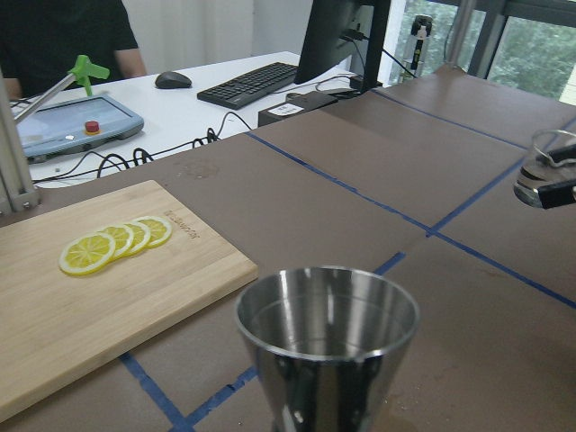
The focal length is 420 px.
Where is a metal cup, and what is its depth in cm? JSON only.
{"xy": [327, 330], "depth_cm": 13.9}
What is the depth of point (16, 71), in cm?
122.2
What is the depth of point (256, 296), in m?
0.13
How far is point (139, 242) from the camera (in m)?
0.47
